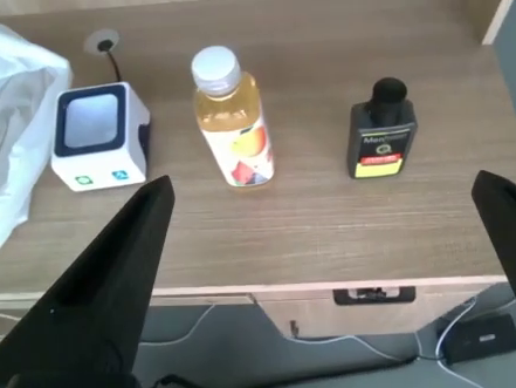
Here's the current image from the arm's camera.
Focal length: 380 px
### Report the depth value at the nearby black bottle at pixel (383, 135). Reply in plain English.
In camera coordinates, the nearby black bottle at pixel (383, 135) has a depth of 36.7 centimeters.

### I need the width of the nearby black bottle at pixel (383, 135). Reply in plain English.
The span of the nearby black bottle at pixel (383, 135) from edge to edge is 6.2 centimeters.

